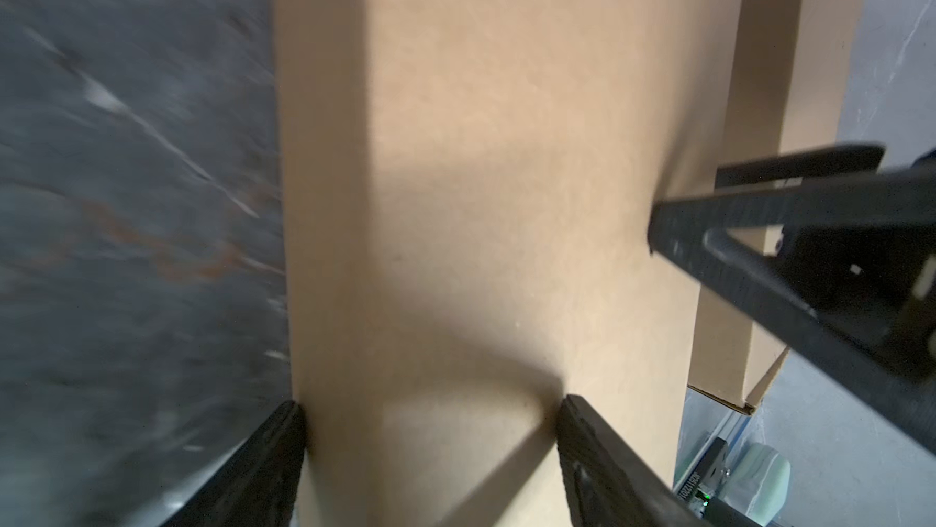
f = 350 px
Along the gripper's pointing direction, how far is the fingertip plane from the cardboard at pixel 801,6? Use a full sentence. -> Projected onto the approach axis, the distance from the fingertips to the cardboard at pixel 801,6 comes to 6.2 inches.
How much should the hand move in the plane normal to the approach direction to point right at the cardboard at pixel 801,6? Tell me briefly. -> You'd move 8.1 inches to the right and 4.0 inches up.
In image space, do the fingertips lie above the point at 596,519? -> Yes.
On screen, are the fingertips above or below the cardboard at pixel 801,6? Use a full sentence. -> The fingertips appear below the cardboard at pixel 801,6 in the picture.
